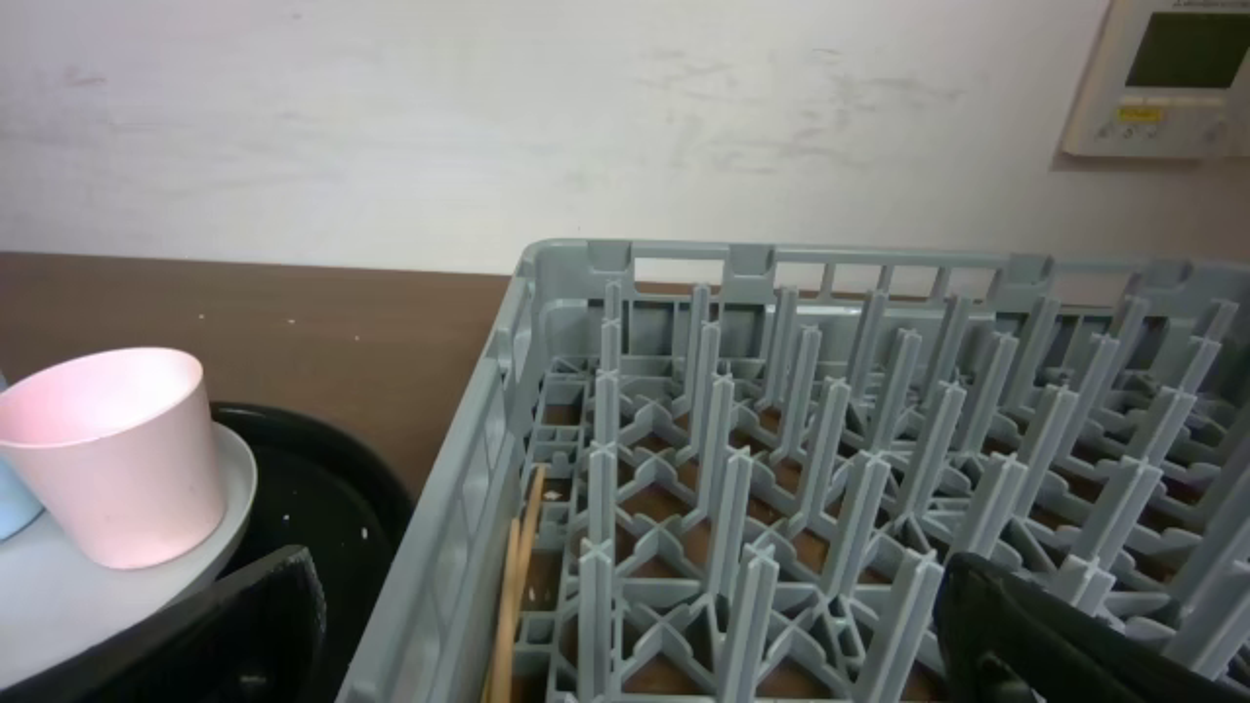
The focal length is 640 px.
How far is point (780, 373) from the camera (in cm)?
43.5
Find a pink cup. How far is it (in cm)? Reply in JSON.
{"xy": [137, 485], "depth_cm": 26.8}
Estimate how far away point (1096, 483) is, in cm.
36.6
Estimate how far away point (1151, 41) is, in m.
0.492
